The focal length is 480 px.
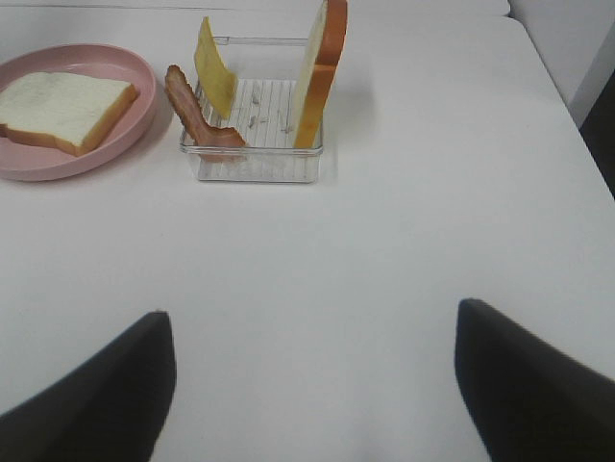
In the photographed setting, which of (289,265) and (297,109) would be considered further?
(297,109)

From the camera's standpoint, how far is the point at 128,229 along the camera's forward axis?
438 mm

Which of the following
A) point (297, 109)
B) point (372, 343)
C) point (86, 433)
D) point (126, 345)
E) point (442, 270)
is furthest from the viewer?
point (297, 109)

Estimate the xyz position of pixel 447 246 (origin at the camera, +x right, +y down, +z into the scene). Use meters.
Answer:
(0.124, 0.030, 0.425)

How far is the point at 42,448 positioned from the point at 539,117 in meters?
0.574

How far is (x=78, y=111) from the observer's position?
1.659 ft

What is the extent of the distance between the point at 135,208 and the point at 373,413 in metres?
0.278

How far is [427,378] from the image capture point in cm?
34.9

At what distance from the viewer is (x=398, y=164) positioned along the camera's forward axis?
0.492m

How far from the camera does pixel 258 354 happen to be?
14.23 inches

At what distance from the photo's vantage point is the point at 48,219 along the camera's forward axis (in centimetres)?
44.4

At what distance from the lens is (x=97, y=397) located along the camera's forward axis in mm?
80

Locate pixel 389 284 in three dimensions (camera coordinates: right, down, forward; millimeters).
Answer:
(69, 59, 400)

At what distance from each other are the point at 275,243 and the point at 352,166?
0.122 meters

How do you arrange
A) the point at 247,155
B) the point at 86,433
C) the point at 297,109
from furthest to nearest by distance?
the point at 297,109, the point at 247,155, the point at 86,433

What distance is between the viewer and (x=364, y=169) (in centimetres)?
48.7

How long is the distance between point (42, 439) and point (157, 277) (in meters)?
0.349

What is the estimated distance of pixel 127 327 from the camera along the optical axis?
375 mm

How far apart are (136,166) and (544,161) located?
0.415 meters

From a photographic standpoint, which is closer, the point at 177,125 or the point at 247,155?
the point at 247,155

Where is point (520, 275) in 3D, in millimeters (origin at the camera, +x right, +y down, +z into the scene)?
(179, 52, 406)

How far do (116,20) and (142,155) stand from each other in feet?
0.907

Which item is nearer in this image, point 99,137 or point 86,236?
point 86,236
